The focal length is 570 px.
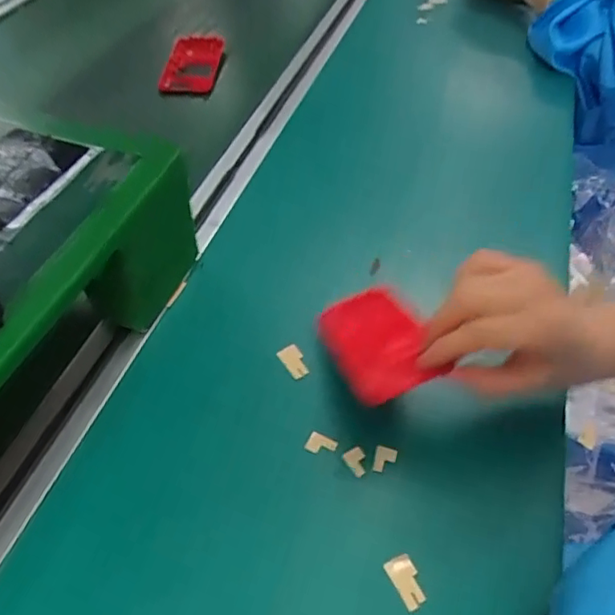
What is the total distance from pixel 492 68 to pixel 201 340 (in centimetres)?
58.4

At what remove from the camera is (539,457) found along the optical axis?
1.403ft

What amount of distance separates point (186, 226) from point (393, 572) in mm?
282

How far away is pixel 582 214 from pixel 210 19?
1044 millimetres

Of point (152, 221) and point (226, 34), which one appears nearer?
point (152, 221)

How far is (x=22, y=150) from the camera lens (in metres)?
0.38

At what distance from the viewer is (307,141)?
0.90 m

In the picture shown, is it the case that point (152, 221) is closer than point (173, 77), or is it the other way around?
point (152, 221)

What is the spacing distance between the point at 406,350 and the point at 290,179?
0.65 m

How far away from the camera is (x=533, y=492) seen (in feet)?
1.40

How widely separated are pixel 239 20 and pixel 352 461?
128.0cm

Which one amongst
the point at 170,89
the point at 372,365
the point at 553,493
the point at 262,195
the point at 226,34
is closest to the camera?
the point at 372,365

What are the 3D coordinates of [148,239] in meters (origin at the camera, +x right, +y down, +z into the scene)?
(-0.113, -0.048, 0.404)

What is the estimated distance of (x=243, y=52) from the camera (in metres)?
1.43

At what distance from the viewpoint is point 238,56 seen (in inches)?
56.60

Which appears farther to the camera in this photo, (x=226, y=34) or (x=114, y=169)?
(x=226, y=34)

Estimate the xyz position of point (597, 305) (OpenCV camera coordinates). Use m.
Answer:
(0.168, -0.001, 0.327)

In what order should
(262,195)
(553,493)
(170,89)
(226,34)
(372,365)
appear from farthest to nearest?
(226,34) → (262,195) → (170,89) → (553,493) → (372,365)

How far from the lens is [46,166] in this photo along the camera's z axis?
373 millimetres

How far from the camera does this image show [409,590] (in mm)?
317

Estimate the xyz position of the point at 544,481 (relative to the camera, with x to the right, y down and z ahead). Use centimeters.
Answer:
(17.9, 13.1, 42.7)

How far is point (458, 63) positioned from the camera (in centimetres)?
79.2

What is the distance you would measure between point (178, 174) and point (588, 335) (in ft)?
0.94
